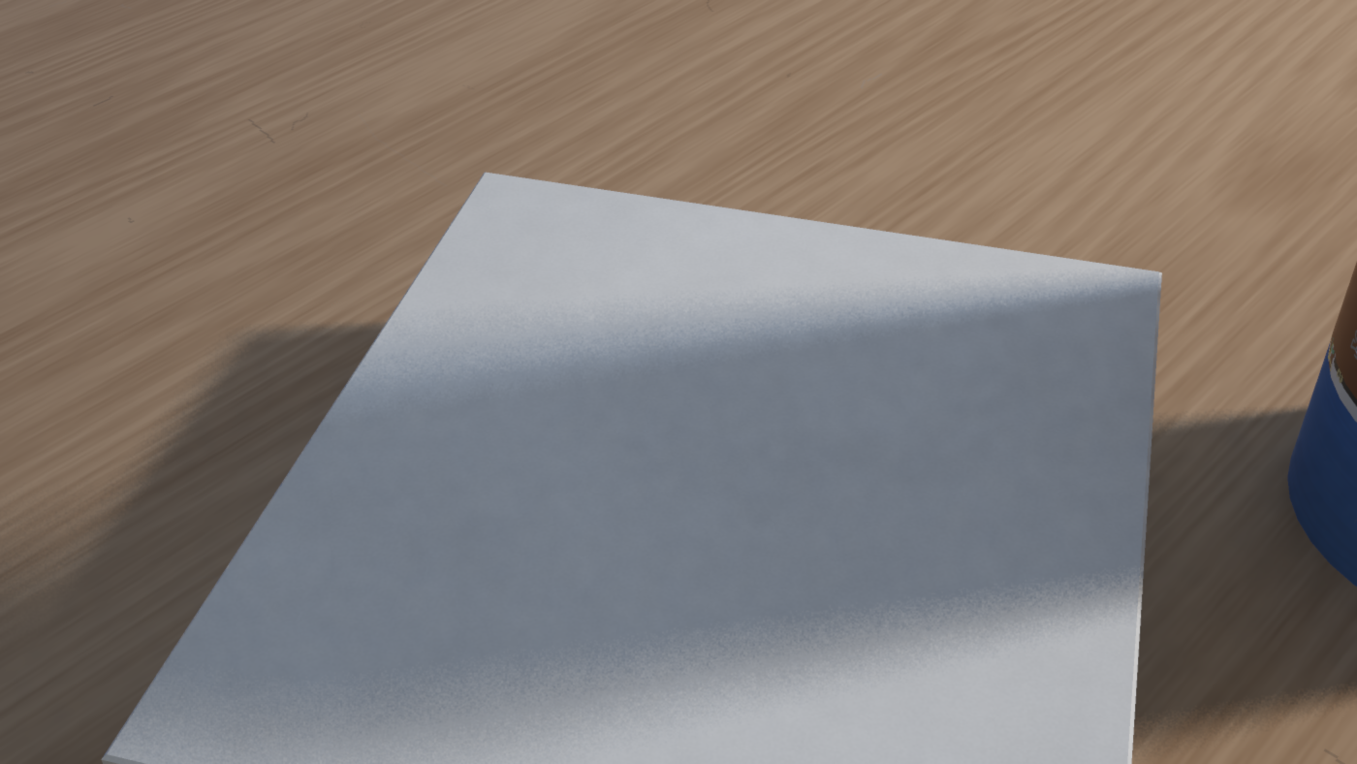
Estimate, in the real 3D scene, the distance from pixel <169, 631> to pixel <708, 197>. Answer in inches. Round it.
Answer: 9 in
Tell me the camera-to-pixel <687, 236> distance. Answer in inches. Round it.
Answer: 16 in
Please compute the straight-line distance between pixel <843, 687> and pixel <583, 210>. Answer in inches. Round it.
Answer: 6 in
